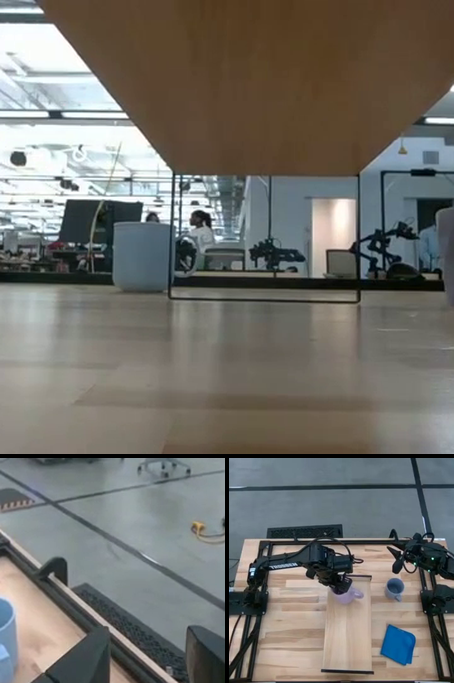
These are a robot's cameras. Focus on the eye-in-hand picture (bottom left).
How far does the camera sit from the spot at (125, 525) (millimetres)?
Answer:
3086 millimetres.
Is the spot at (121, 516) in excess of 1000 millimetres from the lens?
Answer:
Yes.
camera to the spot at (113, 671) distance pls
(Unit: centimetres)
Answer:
49.9 centimetres.
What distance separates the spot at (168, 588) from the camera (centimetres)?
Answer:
226.5 centimetres.
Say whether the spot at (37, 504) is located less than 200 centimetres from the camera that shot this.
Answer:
No.
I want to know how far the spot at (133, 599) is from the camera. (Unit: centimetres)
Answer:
215.4 centimetres.
